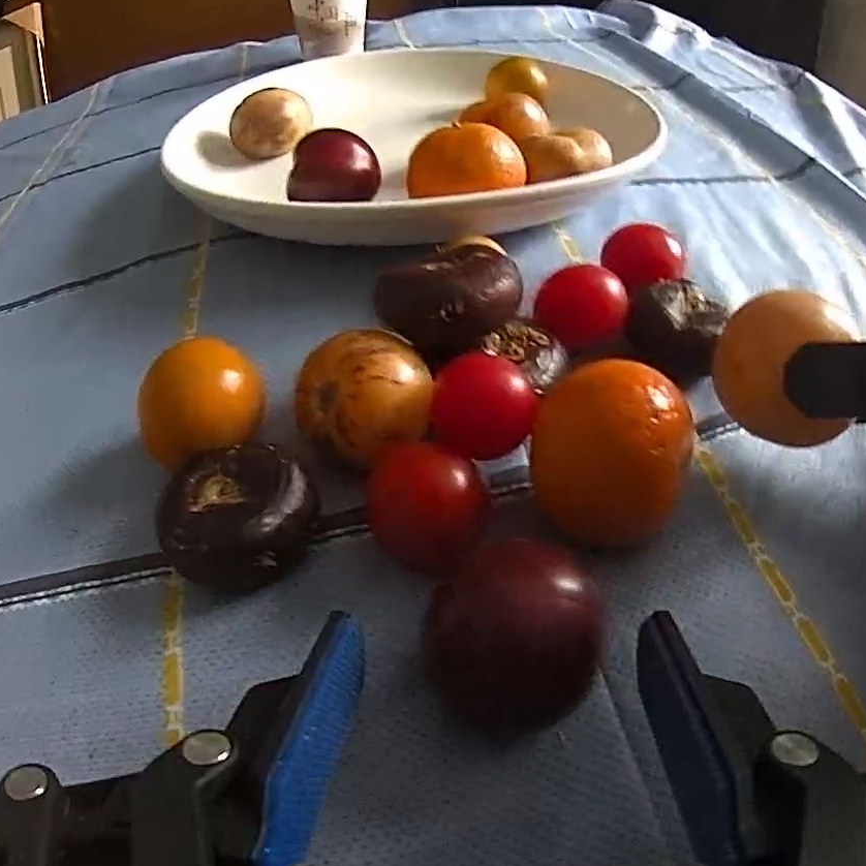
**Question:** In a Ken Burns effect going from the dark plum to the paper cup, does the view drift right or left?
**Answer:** left

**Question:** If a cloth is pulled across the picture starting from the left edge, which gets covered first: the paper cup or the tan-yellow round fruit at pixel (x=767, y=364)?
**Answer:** the paper cup

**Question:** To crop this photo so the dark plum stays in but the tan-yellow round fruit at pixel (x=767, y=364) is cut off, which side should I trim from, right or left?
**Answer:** right

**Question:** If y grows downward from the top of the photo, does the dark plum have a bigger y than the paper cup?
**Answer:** yes

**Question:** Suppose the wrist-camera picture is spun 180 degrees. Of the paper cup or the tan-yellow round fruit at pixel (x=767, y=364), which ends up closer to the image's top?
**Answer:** the tan-yellow round fruit

